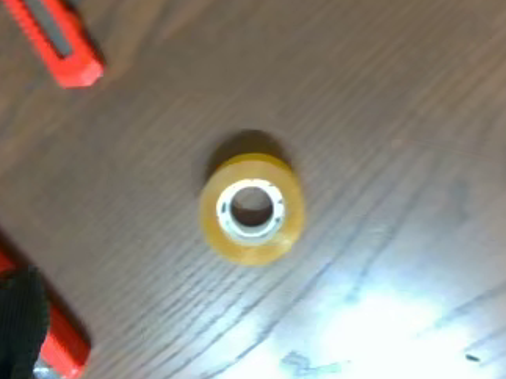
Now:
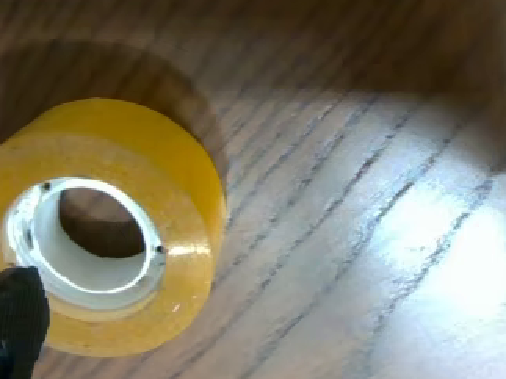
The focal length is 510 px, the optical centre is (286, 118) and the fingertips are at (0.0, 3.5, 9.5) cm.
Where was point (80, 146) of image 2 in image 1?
[247, 164]
